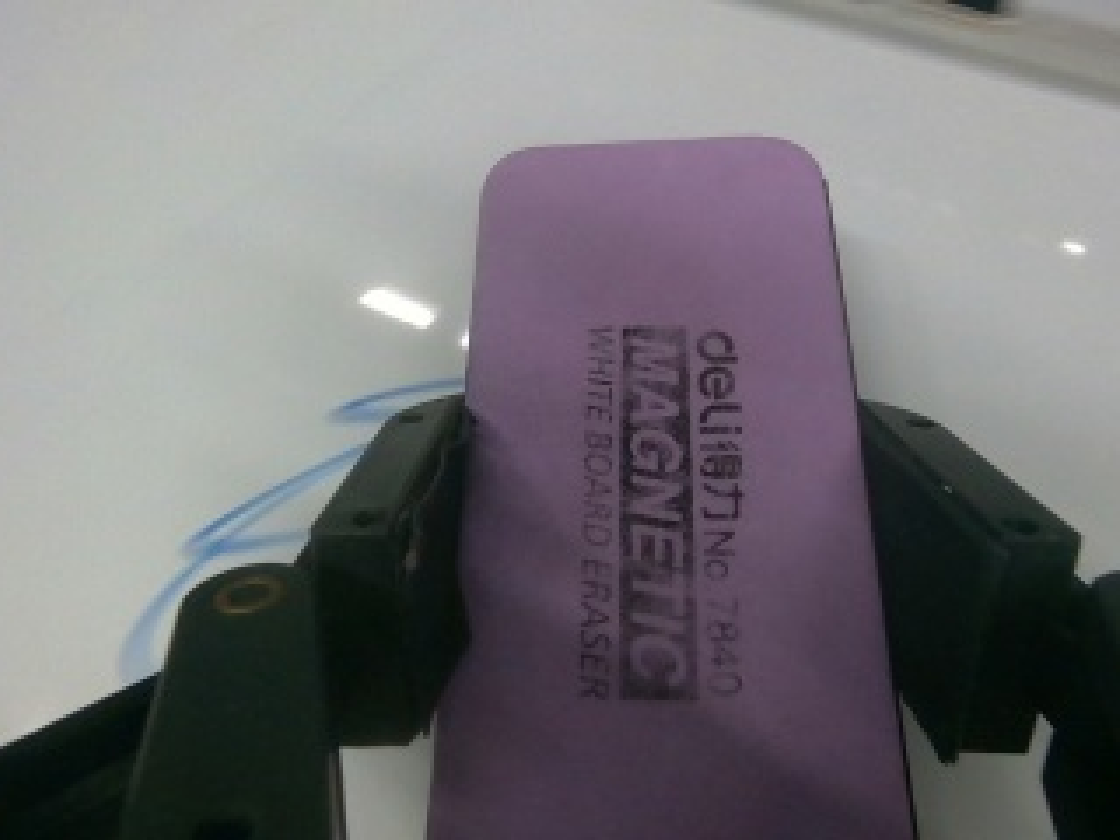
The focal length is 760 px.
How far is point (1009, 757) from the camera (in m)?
0.102
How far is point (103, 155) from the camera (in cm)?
16.0
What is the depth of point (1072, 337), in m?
0.128
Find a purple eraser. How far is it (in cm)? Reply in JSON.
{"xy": [666, 708], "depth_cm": 7.6}
